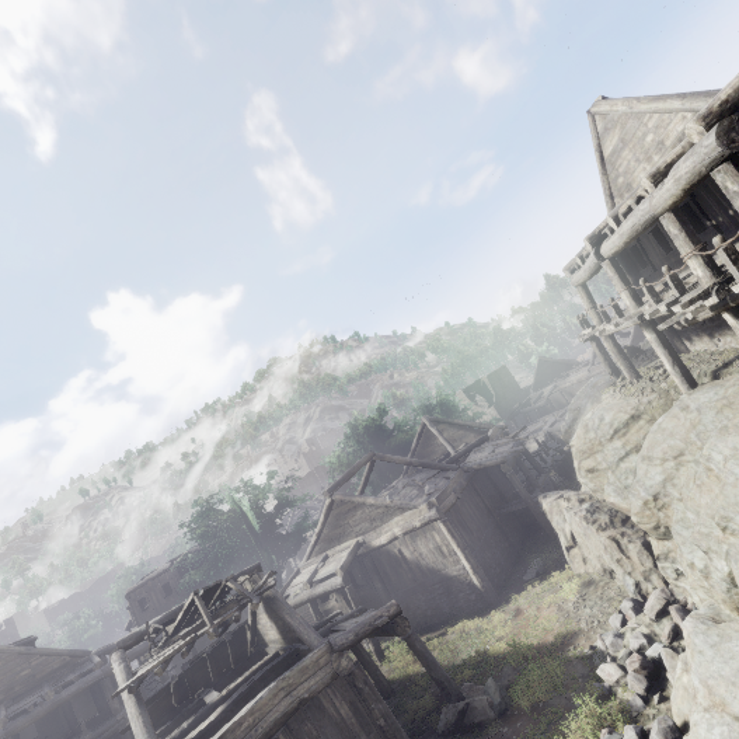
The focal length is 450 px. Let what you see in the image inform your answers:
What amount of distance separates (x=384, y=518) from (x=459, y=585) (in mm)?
4299

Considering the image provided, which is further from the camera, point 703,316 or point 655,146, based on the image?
point 655,146

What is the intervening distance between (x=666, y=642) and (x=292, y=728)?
9.34 meters

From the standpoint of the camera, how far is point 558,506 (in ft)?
65.8

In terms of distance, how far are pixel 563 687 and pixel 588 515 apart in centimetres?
517

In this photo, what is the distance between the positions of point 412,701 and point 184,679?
855cm

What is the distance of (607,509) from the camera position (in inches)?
630

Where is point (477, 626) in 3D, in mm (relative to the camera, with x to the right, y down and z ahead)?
(4252, 10223, 18976)

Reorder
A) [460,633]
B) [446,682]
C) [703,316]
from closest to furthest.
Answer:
[703,316]
[446,682]
[460,633]

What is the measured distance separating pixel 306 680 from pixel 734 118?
15.3 meters

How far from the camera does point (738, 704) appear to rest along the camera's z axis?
26.3 ft

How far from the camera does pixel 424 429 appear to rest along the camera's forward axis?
3601cm

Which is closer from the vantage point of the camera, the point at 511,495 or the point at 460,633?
the point at 460,633

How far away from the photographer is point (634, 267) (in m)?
17.8

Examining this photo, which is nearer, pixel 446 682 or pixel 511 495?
pixel 446 682

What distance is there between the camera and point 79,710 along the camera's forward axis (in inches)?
1353

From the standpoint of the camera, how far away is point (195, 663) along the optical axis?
685 inches

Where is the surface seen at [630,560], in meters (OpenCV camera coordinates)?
(7.55, 5.51, 13.92)

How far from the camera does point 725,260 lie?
855 cm

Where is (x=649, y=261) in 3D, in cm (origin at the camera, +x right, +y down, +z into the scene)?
(998, -391, 1641)

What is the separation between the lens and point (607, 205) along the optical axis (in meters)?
17.3

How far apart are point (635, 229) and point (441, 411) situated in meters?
42.2

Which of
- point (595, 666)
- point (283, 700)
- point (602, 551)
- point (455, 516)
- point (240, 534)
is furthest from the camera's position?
point (240, 534)
